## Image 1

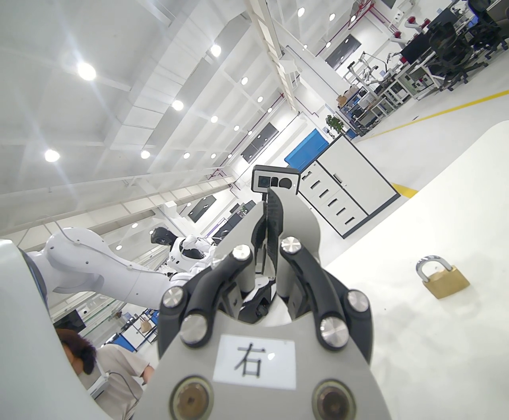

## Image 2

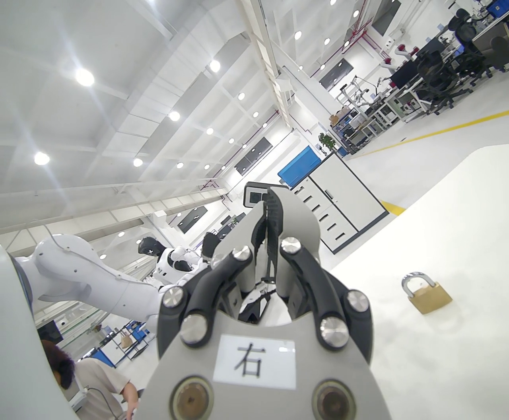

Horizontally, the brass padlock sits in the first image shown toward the right.
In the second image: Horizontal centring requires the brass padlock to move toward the left.
